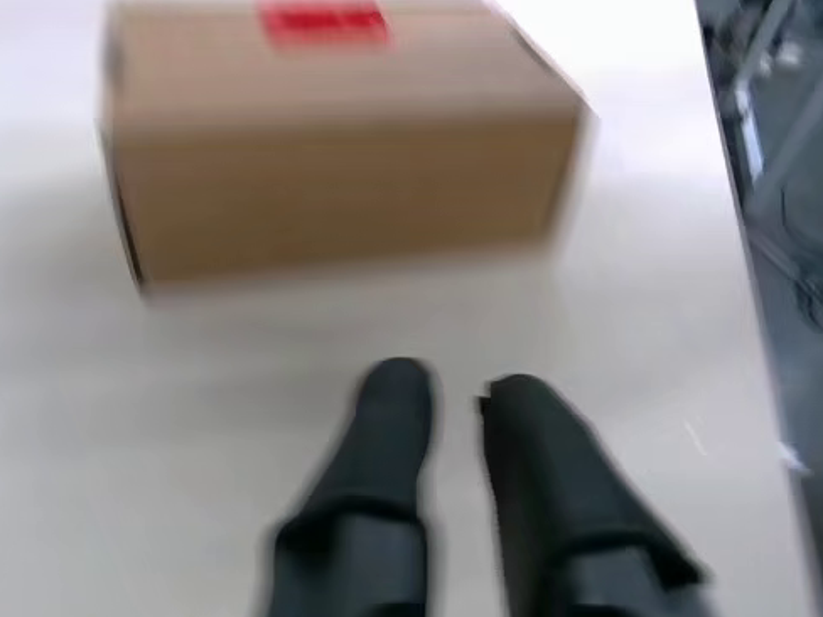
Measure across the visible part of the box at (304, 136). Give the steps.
Real span ~ 13.8 cm
Opposite edges: (103, 141), (577, 130)
Span in the image = sqrt((577 - 103)**2 + (141 - 130)**2) = 474 px
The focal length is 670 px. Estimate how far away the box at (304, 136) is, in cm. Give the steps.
Depth = focal length * real span / span in the image = 670 * 13.8 / 474 = 19.5 cm
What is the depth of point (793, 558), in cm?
17.0
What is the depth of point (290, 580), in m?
0.067
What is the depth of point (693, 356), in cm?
21.6
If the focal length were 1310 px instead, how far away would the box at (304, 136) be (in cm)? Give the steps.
Depth = focal length * real span / span in the image = 1310 * 13.8 / 474 = 38.1 cm
